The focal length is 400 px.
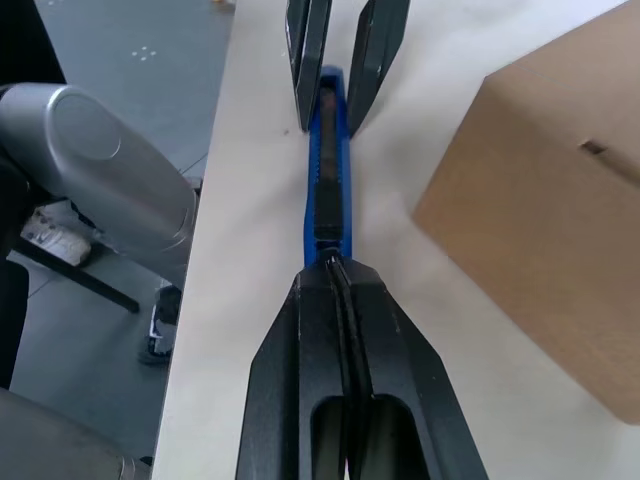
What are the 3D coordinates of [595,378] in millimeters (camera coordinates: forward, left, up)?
(113, -82, -41)

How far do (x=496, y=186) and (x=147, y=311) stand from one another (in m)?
0.858

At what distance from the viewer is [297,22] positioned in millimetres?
143

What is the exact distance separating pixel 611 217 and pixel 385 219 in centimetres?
7.7

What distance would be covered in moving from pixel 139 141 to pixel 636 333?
37.3 centimetres

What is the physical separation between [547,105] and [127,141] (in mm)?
337

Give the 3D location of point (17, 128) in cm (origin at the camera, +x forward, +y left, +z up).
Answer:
(28.9, 22.1, 8.2)

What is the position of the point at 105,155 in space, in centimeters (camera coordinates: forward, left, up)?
(31.9, 17.1, 6.9)

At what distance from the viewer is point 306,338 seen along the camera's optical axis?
6.3cm

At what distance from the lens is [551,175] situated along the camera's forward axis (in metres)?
0.091

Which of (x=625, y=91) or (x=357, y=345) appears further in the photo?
(x=625, y=91)

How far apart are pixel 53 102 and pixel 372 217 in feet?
0.901

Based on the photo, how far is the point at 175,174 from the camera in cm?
39.9

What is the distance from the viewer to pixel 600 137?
83 millimetres

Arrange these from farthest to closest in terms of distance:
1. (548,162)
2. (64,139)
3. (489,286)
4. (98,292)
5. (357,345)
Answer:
(98,292)
(64,139)
(489,286)
(548,162)
(357,345)

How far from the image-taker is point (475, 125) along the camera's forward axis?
0.101 meters

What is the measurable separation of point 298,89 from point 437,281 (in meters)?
0.089

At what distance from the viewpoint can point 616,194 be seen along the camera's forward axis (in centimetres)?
8.2

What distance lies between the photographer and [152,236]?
385mm

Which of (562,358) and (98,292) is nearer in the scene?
(562,358)

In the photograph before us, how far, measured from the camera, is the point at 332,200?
12.5 cm

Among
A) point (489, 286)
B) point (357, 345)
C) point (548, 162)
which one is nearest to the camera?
point (357, 345)
